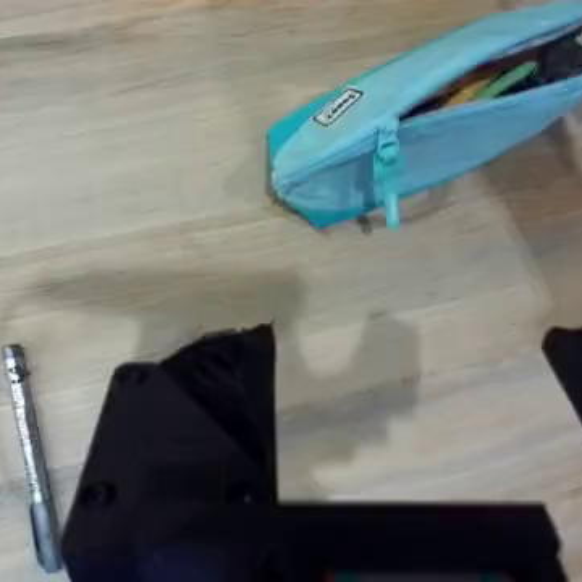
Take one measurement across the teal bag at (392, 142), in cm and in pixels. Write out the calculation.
Actual size ≈ 21.9 cm
Opposite edges: (284, 201), (577, 42)
Size in the image = √((577 - 284)² + (201 - 42)²) = 333 px
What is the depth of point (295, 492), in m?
0.397
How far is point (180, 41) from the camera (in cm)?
39.6
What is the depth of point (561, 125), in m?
0.444
